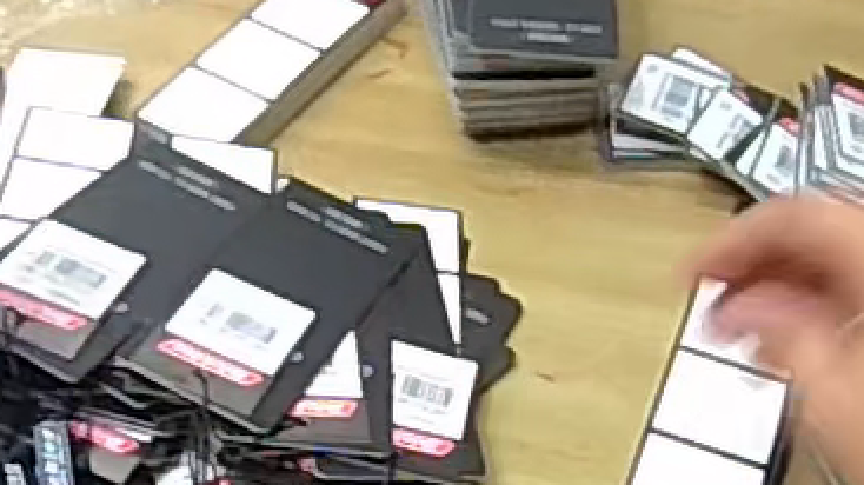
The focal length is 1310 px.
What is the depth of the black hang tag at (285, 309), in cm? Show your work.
Edges: (334, 198), (219, 425)
True span ≈ 7.8 cm
Span in the image = √((334 - 219)² + (425 - 198)²) = 254 px
Distance = focal length · true span / span in the image = 1310 · 7.8 / 254 = 40.2 cm
